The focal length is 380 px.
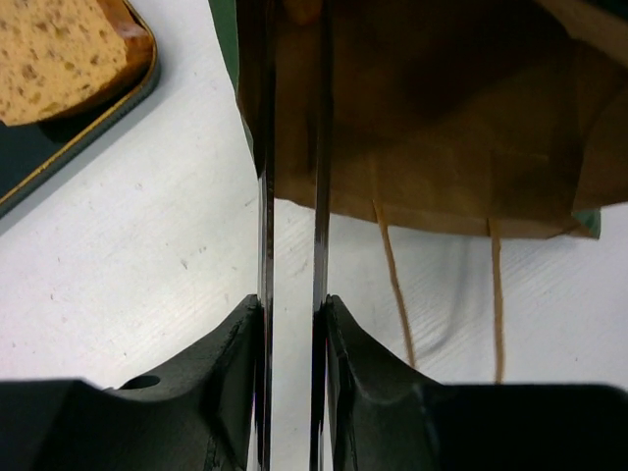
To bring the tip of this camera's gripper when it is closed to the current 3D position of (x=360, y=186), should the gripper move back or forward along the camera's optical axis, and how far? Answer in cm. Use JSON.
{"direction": "forward", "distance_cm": 8.2}

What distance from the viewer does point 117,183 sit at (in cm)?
27.2

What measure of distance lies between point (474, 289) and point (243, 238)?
156 millimetres

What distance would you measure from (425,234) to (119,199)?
0.215m

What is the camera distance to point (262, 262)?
260mm

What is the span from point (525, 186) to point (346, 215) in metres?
0.109

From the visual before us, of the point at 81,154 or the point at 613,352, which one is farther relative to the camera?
the point at 81,154

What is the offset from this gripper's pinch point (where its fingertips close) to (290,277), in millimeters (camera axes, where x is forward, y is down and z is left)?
(109, 1, 11)

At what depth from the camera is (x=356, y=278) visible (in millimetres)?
254

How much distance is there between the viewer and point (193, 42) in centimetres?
27.4

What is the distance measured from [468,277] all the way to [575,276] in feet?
0.220

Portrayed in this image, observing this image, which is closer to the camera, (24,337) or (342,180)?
(342,180)

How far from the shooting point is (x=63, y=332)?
269 mm

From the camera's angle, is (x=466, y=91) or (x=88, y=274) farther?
(x=88, y=274)

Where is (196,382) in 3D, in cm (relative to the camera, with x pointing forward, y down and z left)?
(7.1, 2.7, 2.3)

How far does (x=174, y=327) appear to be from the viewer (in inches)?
10.33

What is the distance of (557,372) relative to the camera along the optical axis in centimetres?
23.9

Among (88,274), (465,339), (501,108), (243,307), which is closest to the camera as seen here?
(243,307)

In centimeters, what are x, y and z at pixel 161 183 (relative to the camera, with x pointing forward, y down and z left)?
(27.0, -3.9, 11.2)

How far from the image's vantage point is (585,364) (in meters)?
0.238

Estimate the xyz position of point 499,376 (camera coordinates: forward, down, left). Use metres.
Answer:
(0.242, 0.088, -0.115)

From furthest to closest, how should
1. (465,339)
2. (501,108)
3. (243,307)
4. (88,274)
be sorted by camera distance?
1. (88,274)
2. (465,339)
3. (501,108)
4. (243,307)

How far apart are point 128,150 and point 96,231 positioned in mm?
62

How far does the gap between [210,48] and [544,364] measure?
0.311 meters

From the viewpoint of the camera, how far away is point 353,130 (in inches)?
8.99

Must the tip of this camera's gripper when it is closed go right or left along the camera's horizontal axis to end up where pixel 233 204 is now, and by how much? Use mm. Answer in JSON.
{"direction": "left", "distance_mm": 52}

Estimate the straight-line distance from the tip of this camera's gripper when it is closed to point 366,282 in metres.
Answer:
0.112
